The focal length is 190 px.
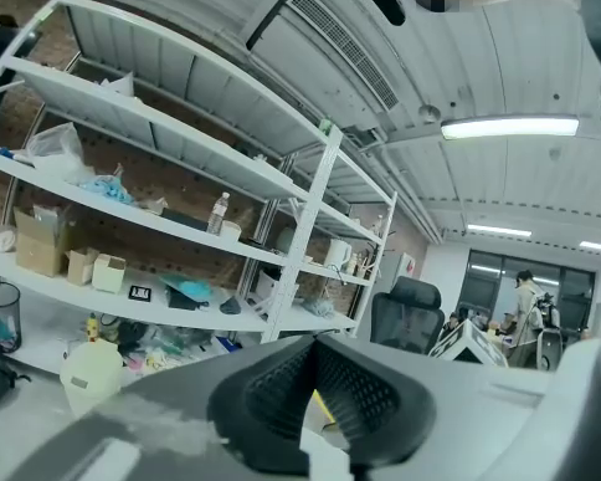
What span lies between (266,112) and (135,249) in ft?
4.144

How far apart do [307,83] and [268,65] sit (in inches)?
14.84

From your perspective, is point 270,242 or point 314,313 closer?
point 314,313

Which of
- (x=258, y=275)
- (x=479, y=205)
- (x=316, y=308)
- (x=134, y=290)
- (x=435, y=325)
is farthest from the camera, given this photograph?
(x=479, y=205)

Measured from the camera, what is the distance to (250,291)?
5.131ft

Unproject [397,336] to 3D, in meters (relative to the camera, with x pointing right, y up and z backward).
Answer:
(0.587, -0.584, -0.986)

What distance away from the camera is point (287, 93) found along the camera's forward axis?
1.497 meters

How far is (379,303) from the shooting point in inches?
42.08

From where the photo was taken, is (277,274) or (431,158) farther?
(431,158)

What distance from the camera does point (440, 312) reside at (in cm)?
98.1

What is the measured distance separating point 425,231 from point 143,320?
454.5 centimetres

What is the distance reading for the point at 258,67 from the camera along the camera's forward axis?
123.8 cm

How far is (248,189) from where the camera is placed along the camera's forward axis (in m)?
1.373

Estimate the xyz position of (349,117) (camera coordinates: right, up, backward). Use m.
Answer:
(0.477, 1.214, -1.607)

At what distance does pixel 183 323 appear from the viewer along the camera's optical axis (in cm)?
76.3

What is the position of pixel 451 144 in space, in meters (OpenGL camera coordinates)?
(1.736, 1.106, -1.651)

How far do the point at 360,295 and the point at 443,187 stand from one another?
2.138 m

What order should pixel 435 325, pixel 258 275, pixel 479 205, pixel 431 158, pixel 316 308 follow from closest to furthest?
pixel 435 325
pixel 316 308
pixel 258 275
pixel 431 158
pixel 479 205

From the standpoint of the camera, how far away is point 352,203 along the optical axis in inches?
80.94

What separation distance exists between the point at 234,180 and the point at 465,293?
4.959 meters

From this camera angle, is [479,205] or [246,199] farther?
[479,205]

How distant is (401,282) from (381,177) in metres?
1.703

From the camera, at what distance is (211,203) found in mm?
1341
